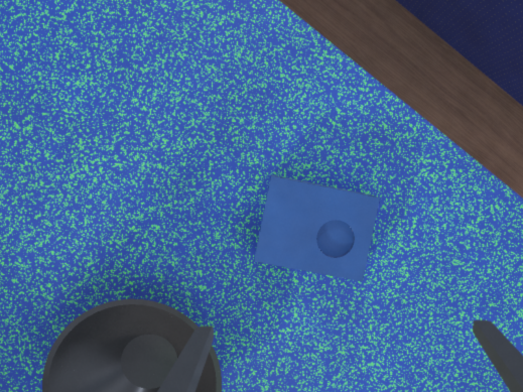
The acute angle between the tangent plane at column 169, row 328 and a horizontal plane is 44°.
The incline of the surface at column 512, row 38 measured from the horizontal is 90°.
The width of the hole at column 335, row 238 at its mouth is 4cm.
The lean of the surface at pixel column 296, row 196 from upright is 90°.
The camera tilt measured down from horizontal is 85°.
